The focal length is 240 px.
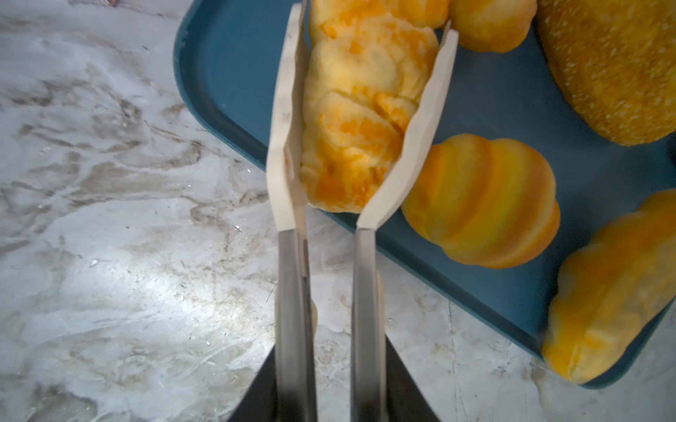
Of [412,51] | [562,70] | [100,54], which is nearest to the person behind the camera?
[412,51]

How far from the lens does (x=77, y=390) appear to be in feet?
0.453

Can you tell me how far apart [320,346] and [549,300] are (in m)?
0.177

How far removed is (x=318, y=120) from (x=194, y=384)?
16.8cm

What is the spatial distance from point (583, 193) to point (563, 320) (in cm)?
8.7

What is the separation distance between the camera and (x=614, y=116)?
140mm

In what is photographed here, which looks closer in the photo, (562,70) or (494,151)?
(494,151)

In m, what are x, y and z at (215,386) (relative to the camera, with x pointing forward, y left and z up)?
(0.151, 0.075, -0.106)

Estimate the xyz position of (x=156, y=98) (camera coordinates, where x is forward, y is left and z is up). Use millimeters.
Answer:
(128, 95, 56)

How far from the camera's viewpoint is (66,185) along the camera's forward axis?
4.96 inches

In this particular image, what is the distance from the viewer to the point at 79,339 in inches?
5.33

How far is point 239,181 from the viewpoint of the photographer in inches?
5.51

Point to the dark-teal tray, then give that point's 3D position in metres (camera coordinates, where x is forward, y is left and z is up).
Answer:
(234,73), at (0.130, 0.054, 0.070)

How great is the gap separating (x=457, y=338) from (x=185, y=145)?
0.724 feet

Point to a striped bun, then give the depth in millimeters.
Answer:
(482, 200), 114 millimeters

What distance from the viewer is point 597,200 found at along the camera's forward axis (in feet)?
0.577

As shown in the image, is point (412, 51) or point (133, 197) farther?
point (133, 197)

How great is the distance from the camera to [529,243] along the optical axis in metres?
0.117

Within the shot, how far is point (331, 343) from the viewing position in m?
0.161

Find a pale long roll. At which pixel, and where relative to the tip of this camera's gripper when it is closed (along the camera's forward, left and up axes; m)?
[358,120], offset (0.007, -0.012, 0.086)
